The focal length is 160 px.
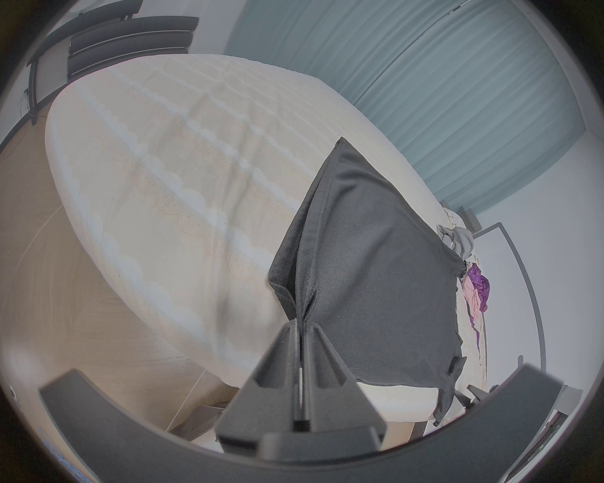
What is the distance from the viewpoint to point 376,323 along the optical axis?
6.75 inches

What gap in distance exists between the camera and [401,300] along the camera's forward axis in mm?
214

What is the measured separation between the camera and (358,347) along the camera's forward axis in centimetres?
14.5

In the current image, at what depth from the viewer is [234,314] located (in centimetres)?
11.0

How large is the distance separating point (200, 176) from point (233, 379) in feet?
0.598

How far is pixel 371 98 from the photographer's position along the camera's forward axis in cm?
105.7

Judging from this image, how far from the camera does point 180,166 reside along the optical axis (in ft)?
0.417

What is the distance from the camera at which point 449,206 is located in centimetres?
138.8

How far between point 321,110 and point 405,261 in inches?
18.87

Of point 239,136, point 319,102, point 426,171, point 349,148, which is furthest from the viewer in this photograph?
point 426,171

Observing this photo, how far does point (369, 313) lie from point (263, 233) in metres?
0.149

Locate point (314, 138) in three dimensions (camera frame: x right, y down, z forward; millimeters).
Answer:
(26, -206, 291)

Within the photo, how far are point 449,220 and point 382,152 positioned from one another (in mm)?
1056

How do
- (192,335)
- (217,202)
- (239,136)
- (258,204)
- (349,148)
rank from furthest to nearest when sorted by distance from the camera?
(349,148) → (239,136) → (258,204) → (217,202) → (192,335)

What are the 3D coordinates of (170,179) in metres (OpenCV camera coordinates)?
(-0.118, -0.056, 0.118)

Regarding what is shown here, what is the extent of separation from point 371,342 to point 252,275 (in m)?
0.148

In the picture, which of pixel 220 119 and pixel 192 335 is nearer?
pixel 192 335

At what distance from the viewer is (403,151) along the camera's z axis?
1.254 metres

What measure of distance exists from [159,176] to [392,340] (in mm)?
310

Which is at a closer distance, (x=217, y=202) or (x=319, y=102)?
(x=217, y=202)

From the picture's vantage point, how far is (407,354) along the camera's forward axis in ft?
0.563

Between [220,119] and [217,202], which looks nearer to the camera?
[217,202]

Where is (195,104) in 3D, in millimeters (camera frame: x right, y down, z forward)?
(-151, -197, 165)
